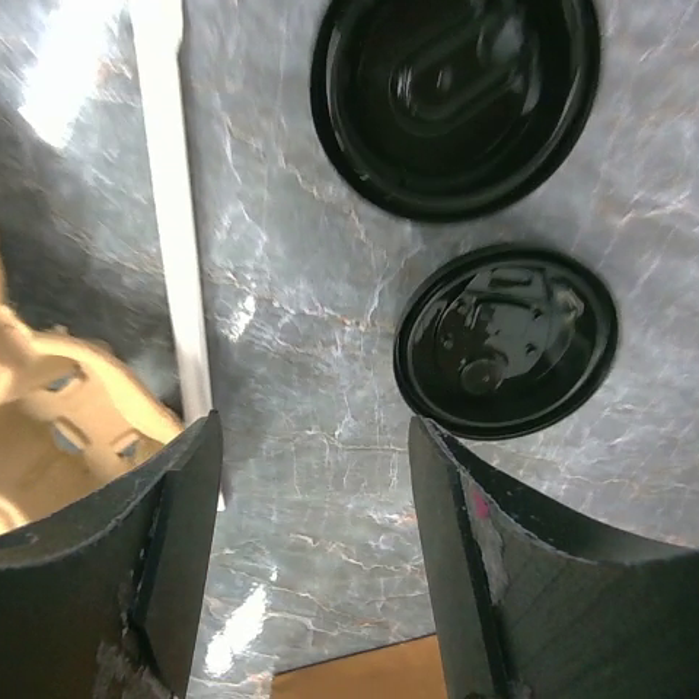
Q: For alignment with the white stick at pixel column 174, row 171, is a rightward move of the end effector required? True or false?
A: false
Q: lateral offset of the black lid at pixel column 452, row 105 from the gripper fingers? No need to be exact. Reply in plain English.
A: About 0.05 metres right.
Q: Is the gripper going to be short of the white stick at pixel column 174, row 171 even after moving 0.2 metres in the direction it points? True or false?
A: false
